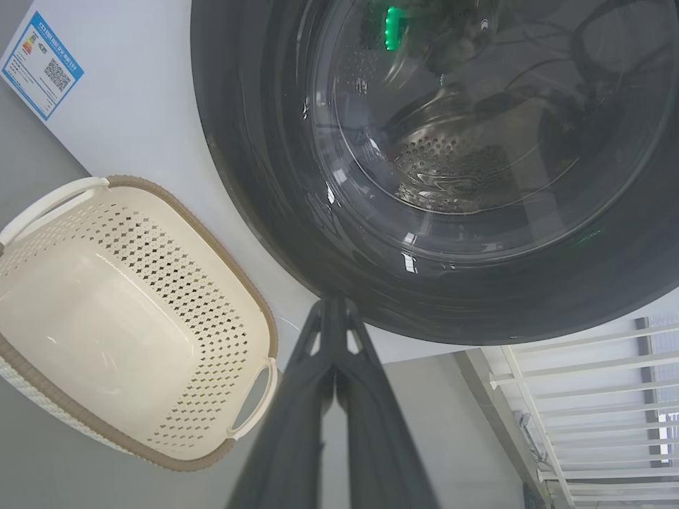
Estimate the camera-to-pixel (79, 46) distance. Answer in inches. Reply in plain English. The depth is 12.9 in.
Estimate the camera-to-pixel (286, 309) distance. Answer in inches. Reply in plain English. The depth is 19.7 in.
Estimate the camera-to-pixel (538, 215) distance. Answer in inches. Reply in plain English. The depth is 12.9 in.
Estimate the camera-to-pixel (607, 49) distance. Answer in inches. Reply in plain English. The depth is 9.6 in.
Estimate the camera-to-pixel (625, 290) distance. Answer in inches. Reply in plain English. The depth is 12.1 in.
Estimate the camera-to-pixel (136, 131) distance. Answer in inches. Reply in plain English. The depth is 14.7 in.
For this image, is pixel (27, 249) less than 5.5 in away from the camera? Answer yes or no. No
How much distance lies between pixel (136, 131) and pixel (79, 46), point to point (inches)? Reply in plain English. Around 3.6 in, point to point.
